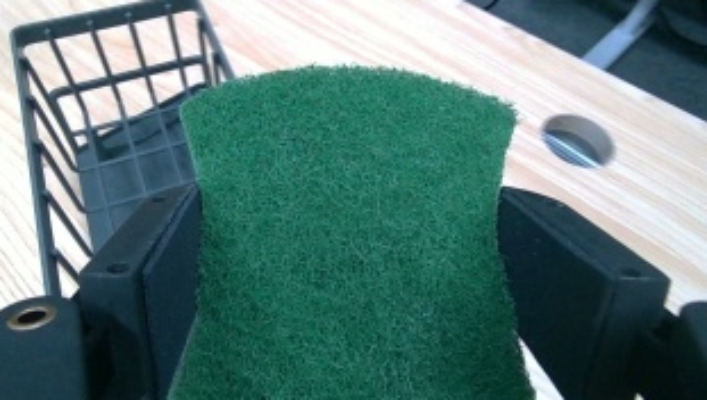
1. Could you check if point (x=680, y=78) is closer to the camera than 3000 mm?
Yes.
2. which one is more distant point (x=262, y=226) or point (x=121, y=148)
Point (x=121, y=148).
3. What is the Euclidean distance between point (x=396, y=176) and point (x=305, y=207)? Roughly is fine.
18 mm.
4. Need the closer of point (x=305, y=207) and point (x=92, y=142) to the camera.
Point (x=305, y=207).
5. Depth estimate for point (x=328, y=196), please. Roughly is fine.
92 mm.
